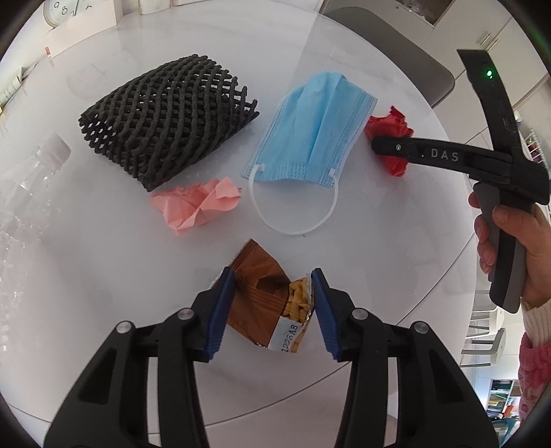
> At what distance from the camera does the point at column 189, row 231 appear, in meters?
The point at column 189, row 231 sits about 0.135 meters away.
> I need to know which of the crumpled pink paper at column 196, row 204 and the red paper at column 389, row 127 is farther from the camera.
The red paper is farther.
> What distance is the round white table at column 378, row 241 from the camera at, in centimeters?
About 16.6 centimeters.
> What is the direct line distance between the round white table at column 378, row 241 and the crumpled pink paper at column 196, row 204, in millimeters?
It comes to 147 millimeters.
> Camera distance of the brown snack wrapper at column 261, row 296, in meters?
Approximately 0.107 meters.
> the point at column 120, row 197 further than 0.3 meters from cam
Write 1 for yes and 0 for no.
0
